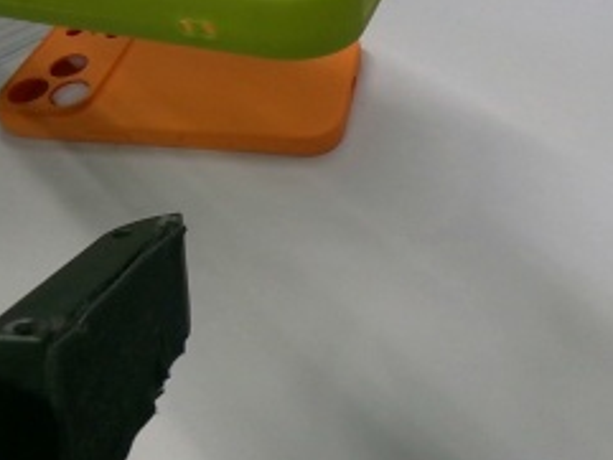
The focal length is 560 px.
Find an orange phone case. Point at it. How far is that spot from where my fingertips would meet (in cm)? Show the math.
Where the fingertips would meet: pixel (412, 230), depth ≈ 11.2 cm
Orange phone case: pixel (192, 90), depth ≈ 23.6 cm
Ahead = object depth - fingertip depth = 23.6 - 11.2 = 12.4 cm
Right of the fingertips ≈ -8.4 cm
Down from the fingertips ≈ -5.3 cm
Straight-line distance = sqrt(ahead^2 + right^2 + down^2) = sqrt(12.4^2 + (-8.4)^2 + (-5.3)^2) = 15.9 cm
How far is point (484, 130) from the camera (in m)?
0.228
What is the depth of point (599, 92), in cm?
23.9
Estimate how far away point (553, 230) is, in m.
0.195
